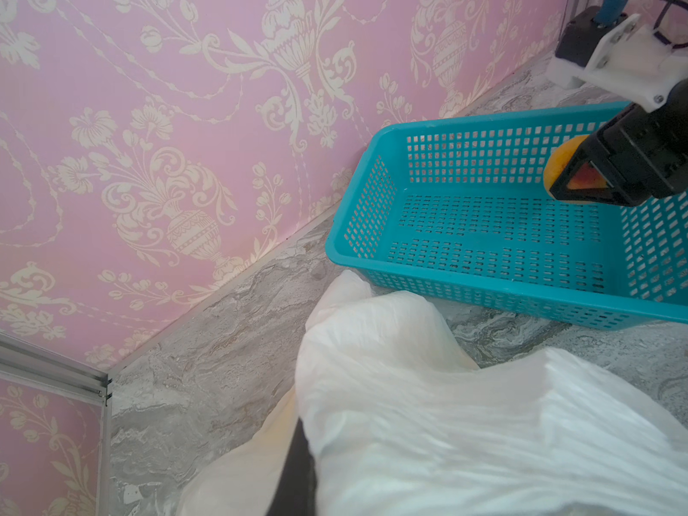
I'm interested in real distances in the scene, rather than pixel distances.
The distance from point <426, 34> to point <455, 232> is 34 centimeters.
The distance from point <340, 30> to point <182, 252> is 42 centimeters.
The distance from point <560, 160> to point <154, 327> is 68 centimeters.
